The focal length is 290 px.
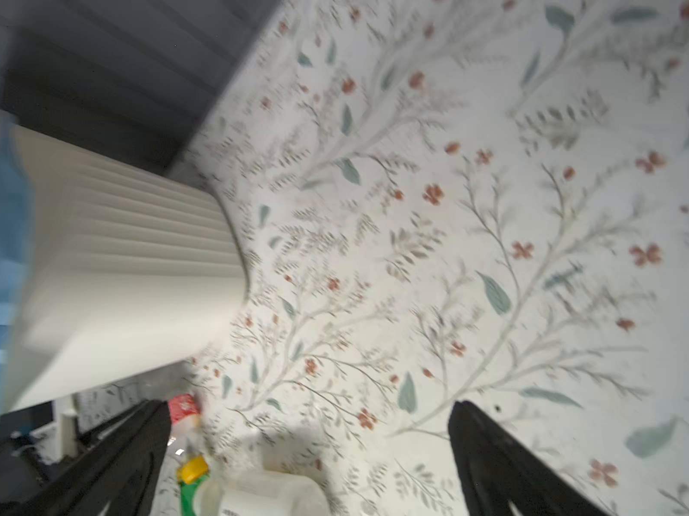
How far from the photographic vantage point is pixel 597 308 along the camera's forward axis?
21.3 cm

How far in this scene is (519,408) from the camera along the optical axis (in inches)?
9.04

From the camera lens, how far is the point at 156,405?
83mm

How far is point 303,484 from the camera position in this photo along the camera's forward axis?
0.281 m

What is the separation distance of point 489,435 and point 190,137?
0.539m

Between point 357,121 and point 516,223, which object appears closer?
point 516,223

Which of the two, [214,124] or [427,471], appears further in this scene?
[214,124]

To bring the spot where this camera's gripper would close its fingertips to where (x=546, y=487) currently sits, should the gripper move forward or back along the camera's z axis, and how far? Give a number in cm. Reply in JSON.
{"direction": "back", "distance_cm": 2.8}

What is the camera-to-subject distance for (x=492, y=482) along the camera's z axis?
8.3cm

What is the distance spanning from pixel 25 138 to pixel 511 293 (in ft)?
1.368

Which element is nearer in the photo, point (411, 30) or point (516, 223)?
point (516, 223)

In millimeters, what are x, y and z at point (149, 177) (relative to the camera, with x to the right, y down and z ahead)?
(-232, -90, 316)

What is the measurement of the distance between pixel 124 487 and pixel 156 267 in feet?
0.759

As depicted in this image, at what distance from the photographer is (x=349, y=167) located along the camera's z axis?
308mm

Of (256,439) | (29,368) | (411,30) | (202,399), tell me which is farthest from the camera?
(202,399)

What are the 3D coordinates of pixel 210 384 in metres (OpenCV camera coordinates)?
(-0.194, 0.170, 0.398)

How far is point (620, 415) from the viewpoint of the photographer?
0.674 ft

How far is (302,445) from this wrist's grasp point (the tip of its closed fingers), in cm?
26.9

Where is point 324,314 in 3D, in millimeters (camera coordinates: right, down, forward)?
(-24, 57, 314)

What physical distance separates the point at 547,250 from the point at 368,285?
0.141 meters

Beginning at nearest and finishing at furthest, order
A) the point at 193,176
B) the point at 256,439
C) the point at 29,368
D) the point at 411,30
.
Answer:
the point at 29,368 < the point at 411,30 < the point at 256,439 < the point at 193,176

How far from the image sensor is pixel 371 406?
283 mm

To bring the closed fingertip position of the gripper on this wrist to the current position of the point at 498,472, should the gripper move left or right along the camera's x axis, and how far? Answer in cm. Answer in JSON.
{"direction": "right", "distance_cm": 5.0}

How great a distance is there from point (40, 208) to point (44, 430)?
0.300m

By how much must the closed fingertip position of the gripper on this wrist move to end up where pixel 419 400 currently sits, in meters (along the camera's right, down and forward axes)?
(0.075, 0.067, 0.168)

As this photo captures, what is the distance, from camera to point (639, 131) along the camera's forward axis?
20.7 centimetres

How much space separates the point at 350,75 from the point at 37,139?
0.998ft
